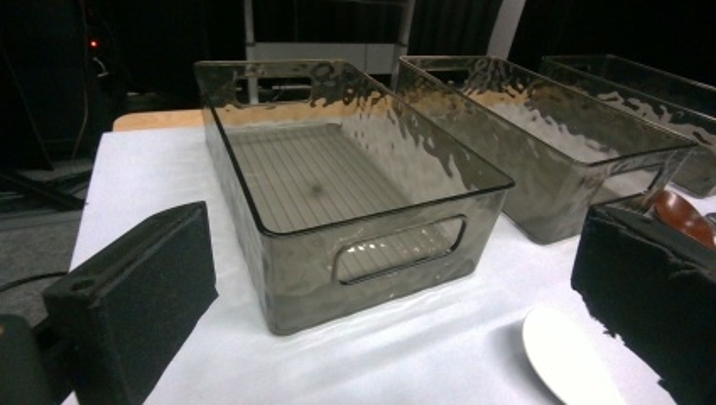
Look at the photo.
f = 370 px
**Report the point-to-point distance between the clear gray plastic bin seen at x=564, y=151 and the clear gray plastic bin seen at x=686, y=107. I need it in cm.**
23.5

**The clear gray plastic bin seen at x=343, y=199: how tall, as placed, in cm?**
7.7

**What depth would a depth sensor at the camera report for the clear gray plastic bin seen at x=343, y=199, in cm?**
31.6

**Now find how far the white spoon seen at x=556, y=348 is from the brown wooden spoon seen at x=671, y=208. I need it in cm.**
22.9

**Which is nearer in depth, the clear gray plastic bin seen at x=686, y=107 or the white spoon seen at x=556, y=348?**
white spoon

